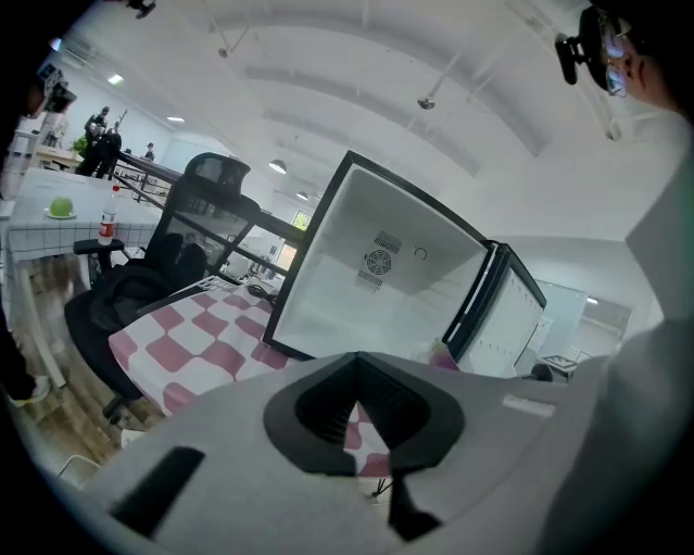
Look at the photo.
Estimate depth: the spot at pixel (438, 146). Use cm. I'd estimate 229.0 centimetres.
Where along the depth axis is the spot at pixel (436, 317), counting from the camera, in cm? Roughly 42.3 centimetres.
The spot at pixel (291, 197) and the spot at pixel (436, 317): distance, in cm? approx 493.8 centimetres
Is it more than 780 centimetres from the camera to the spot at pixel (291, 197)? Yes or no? no
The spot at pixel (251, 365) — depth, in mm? Approximately 305 millimetres.
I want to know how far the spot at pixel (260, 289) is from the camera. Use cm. The depth is 60.2 centimetres.
